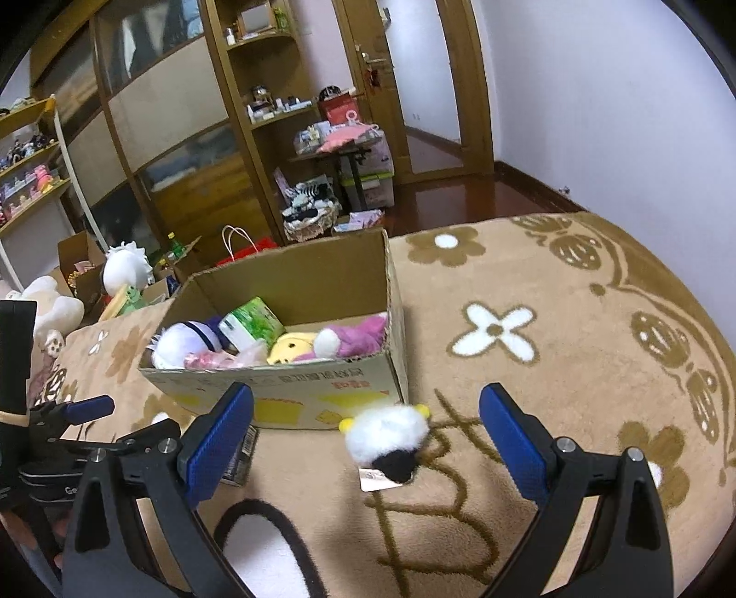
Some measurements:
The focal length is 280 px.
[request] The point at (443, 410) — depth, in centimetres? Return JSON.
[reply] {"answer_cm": 22.8}
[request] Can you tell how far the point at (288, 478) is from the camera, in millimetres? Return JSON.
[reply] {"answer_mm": 213}
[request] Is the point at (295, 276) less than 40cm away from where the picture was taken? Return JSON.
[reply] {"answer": true}
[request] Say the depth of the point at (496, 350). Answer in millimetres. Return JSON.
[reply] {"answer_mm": 256}
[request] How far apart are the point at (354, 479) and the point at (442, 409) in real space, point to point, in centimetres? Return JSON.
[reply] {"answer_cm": 9.6}
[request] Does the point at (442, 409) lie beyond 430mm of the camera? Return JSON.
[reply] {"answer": false}
